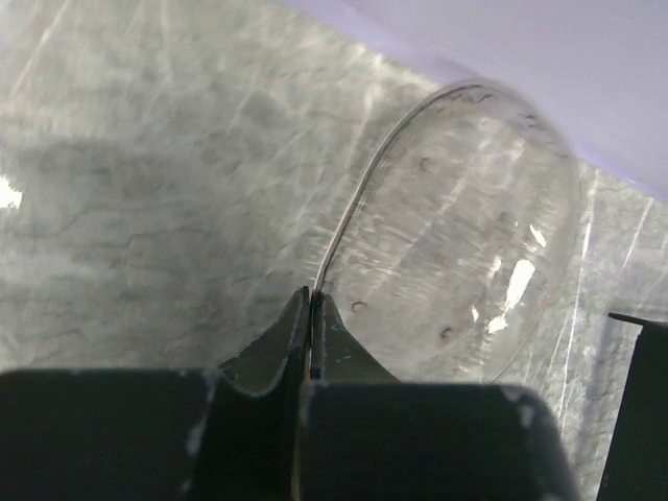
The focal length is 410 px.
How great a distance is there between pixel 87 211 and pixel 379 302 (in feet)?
0.40

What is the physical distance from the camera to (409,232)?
0.19 metres

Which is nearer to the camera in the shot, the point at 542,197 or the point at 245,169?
the point at 245,169

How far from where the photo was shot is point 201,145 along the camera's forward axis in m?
0.14

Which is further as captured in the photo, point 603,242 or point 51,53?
point 603,242

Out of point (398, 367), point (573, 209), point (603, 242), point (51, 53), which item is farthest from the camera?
point (603, 242)

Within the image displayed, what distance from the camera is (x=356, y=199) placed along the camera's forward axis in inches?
6.75

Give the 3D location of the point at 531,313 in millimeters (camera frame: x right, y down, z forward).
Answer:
(126, 38, 256)

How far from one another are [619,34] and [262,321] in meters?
0.16

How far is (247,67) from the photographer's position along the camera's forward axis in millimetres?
139

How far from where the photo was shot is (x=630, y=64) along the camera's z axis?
0.489 ft

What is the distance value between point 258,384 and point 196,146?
0.09 m

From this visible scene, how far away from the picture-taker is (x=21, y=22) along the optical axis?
10.6 centimetres

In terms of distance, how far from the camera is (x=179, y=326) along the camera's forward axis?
0.14 metres

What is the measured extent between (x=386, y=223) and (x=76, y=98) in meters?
0.12

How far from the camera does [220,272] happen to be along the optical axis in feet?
0.48

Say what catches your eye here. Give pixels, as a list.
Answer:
- clear glass plate (458, 230)

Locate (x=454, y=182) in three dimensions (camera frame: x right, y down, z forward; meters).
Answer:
(0.060, -0.035, 0.200)
